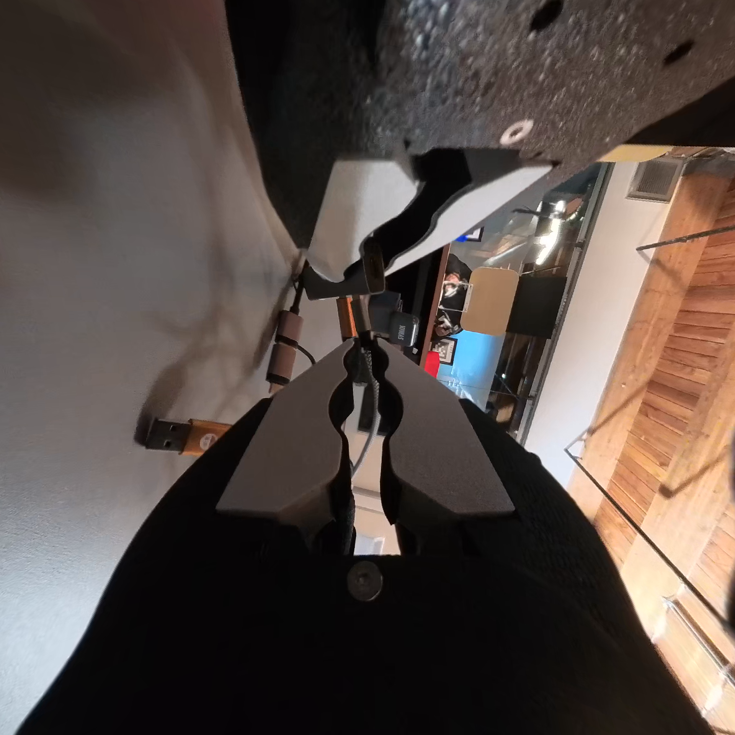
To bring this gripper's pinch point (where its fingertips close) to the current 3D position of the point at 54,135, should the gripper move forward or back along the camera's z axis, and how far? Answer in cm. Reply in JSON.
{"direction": "back", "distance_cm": 8.0}

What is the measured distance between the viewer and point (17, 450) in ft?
0.258

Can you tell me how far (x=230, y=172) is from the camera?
0.442 ft

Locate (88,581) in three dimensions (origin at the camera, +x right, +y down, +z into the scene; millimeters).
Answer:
(-96, 73, 106)

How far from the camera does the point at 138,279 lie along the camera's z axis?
102 mm

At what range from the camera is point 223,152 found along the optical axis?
12.8 cm

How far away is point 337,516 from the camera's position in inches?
3.05

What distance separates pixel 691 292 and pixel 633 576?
2803 mm

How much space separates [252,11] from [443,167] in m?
0.059

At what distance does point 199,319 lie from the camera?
0.438 feet

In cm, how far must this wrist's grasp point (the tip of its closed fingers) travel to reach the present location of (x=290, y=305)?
9.5

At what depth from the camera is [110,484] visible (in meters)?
0.107

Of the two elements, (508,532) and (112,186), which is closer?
(508,532)

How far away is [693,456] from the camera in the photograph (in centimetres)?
241.7

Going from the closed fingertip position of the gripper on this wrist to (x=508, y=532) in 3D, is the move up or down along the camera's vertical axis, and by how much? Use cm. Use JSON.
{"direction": "down", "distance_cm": 4.6}

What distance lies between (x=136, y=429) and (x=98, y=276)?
55 mm

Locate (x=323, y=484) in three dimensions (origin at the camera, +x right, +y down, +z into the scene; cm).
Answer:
(-1.0, 2.6, 6.9)

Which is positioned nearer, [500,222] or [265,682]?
[265,682]

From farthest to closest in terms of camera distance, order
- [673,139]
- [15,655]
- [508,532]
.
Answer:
1. [673,139]
2. [15,655]
3. [508,532]

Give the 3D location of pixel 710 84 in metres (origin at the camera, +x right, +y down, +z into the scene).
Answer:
(0.063, -0.052, 0.057)

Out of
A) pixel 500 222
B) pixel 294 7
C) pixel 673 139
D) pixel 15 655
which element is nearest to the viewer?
pixel 294 7

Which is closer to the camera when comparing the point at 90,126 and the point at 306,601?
the point at 306,601

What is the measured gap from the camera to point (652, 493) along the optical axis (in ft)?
10.253

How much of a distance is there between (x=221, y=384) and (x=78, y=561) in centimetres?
8.3

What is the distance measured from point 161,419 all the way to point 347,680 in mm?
117

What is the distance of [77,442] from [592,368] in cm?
443.7

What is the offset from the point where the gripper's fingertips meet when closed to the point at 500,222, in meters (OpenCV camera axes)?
(1.497, -1.612, 3.306)
